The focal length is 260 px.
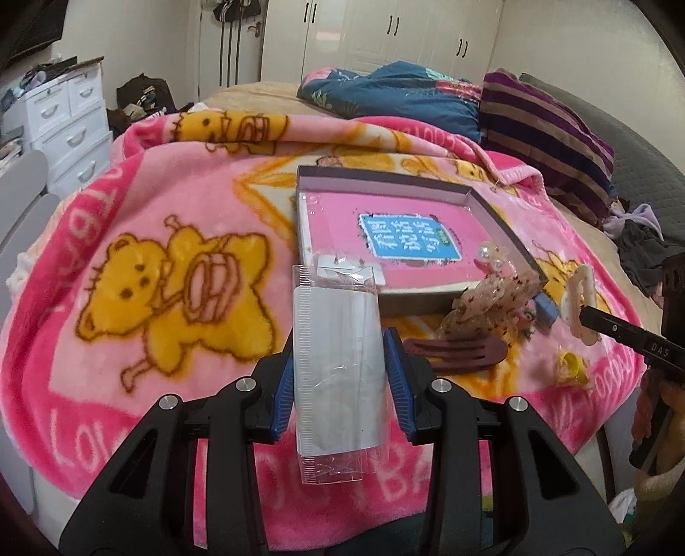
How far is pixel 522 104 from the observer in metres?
0.514

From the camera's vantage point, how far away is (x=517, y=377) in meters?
0.208

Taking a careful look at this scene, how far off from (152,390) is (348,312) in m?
0.168

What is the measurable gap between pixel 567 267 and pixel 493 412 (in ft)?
1.627

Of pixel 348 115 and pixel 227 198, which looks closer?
pixel 227 198

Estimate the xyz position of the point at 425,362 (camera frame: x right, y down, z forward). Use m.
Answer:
(0.031, 0.034, 0.092)

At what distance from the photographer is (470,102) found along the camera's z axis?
1.988 feet

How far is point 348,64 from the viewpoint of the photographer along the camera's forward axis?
6.387 ft

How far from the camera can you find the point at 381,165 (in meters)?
0.480

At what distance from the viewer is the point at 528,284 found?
192 mm

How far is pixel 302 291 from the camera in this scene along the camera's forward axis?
4.21 inches

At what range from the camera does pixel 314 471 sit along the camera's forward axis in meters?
0.091

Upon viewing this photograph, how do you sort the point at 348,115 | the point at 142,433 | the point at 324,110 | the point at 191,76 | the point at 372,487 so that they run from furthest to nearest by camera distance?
the point at 191,76 → the point at 324,110 → the point at 348,115 → the point at 372,487 → the point at 142,433

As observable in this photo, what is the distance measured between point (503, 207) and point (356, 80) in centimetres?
59.4

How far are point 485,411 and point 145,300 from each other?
0.263 meters

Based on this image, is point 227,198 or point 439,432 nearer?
point 439,432

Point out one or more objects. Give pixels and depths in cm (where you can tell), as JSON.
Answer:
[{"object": "speckled bow", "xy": [492, 304]}, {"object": "small packet", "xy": [347, 267]}, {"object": "shallow grey box", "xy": [428, 239], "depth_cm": 32.7}, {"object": "dark brown clip", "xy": [454, 355], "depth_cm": 20.7}, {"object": "pink bear-print blanket", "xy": [141, 265], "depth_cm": 22.2}, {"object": "clear plastic packet", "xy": [336, 368]}]

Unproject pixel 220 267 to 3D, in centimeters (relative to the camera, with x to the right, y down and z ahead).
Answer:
(-12.0, -0.6, 24.2)
